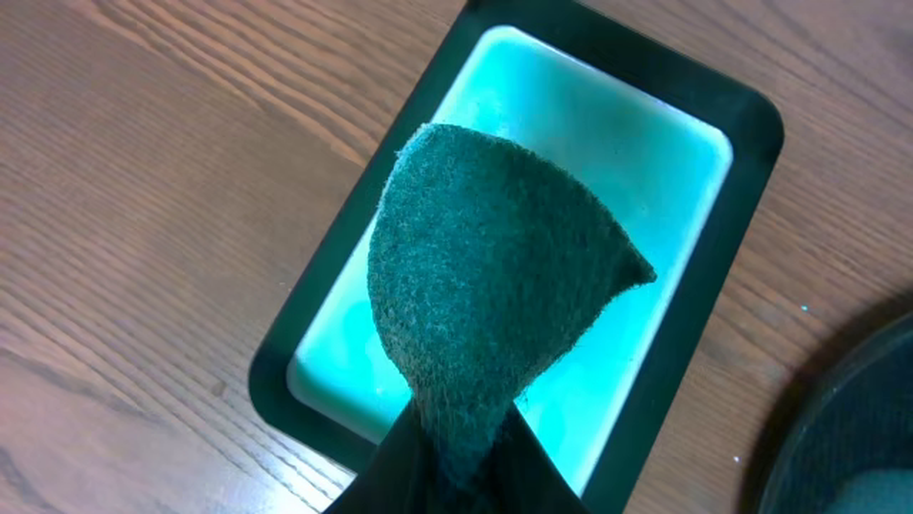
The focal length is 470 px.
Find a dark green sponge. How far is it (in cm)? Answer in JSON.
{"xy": [505, 257], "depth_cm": 7.9}
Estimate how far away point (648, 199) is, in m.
0.27
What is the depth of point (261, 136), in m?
0.28
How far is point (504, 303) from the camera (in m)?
0.08
